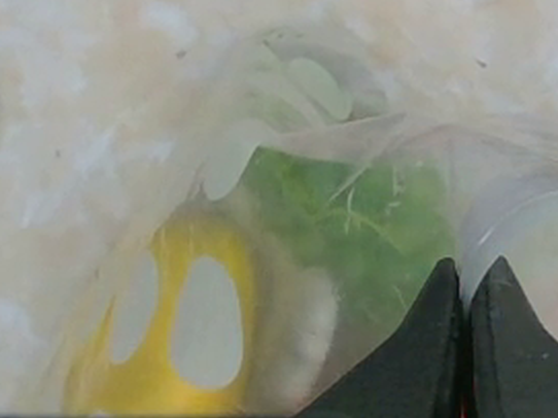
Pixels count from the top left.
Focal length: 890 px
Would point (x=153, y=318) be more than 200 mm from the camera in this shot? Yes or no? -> yes
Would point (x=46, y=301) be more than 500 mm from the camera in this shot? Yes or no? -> no
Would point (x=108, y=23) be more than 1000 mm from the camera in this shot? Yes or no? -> no
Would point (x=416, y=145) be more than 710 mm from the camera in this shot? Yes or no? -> no
